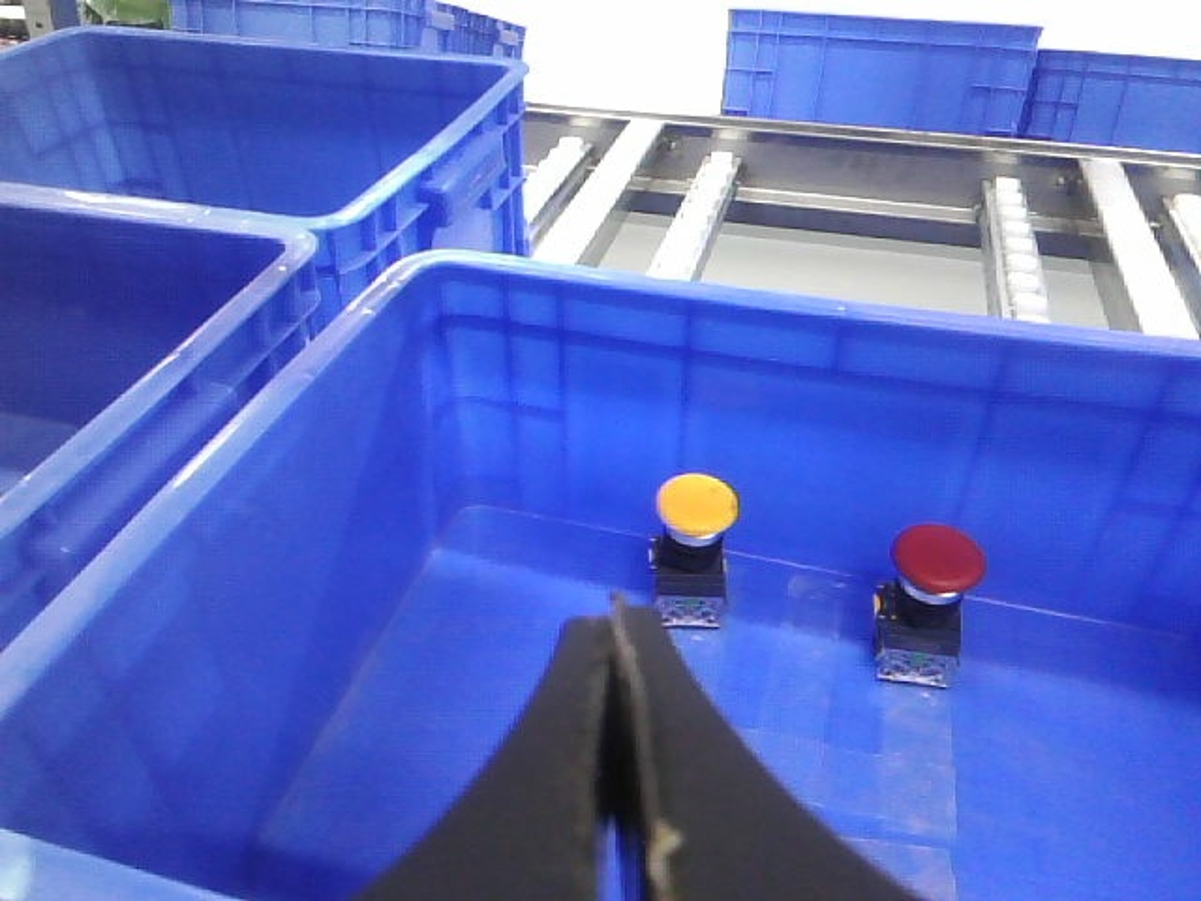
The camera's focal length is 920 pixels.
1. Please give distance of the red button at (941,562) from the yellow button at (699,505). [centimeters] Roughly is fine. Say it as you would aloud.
ten centimetres
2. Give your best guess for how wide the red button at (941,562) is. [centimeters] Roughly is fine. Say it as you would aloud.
four centimetres
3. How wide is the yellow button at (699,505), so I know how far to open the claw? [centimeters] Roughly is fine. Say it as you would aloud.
four centimetres
